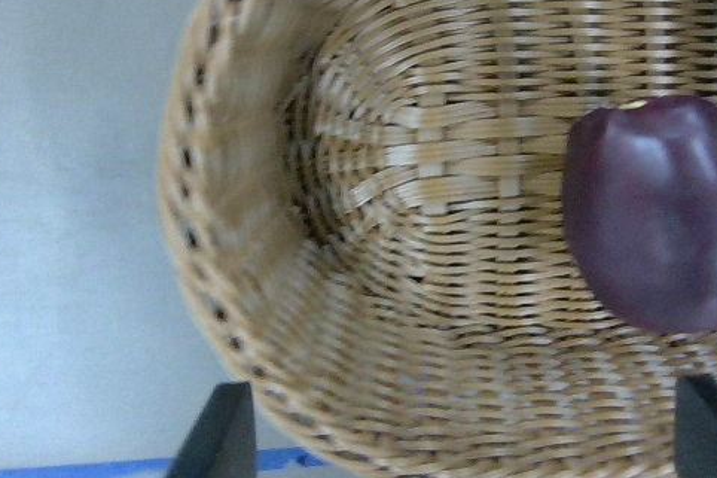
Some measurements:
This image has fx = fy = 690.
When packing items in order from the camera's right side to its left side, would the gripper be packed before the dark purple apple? No.
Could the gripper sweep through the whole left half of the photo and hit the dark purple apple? No.
